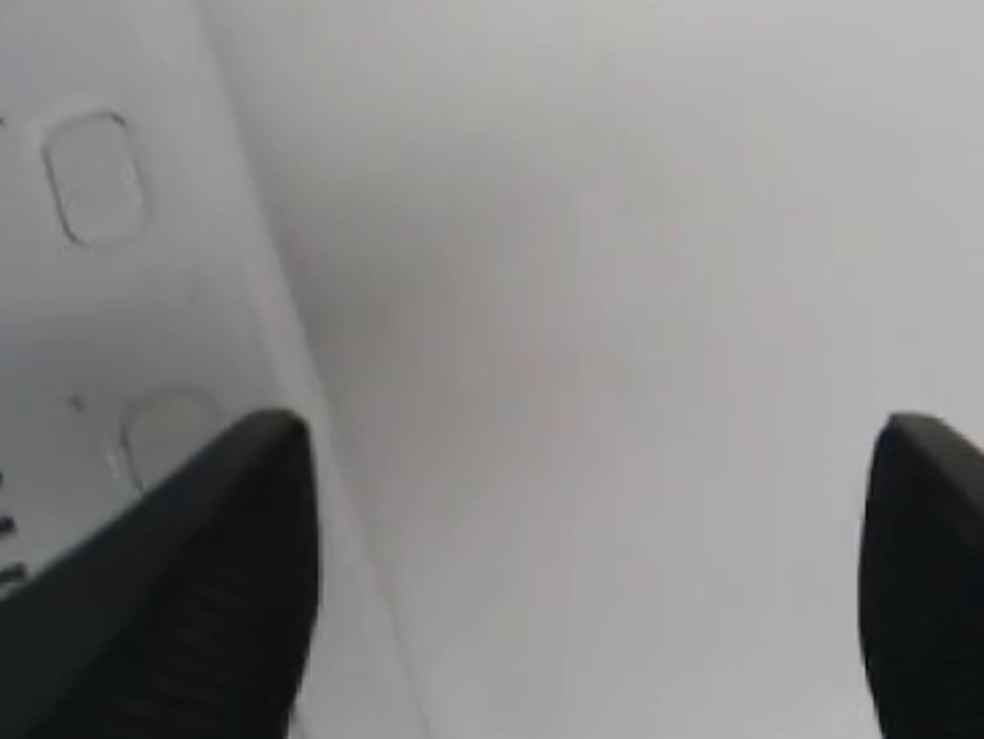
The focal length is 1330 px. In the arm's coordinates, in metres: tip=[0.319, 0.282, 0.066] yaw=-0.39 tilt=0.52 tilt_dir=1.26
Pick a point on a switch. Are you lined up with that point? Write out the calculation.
Switch: at (93, 160)
Going straight down, the gripper lands at: (594, 521)
Offset right in the image ~ -0.069 m
Offset up in the image ~ 0.049 m
Image right, in the arm's axes = (cos(yaw), sin(yaw)) = (cos(-0.39), sin(-0.39)) = (0.925, -0.380)
Image up, in the arm's axes = (-sin(yaw), cos(yaw)) = (0.380, 0.925)
Move = offset right * image right + offset up * image up = -0.069 * (0.925, -0.380) + 0.049 * (0.380, 0.925) = (-0.045, 0.072) m
Target = tip + move = (0.319, 0.282) + (-0.045, 0.072) = (0.274, 0.354) m
Distance to move = sqrt((-0.045)**2 + 0.072**2) = 0.085 m
Lined up (within 0.02 m)? 0.085 >= 0.02, so no
